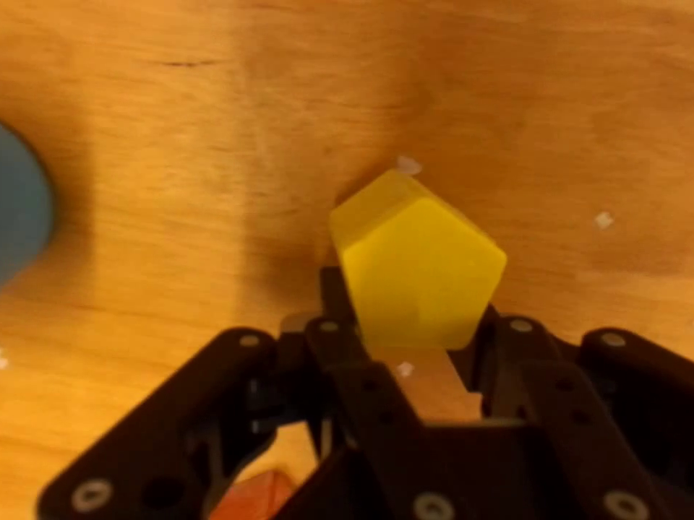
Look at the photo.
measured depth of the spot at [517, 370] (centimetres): 11
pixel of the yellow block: [421, 277]
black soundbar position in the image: Not in frame
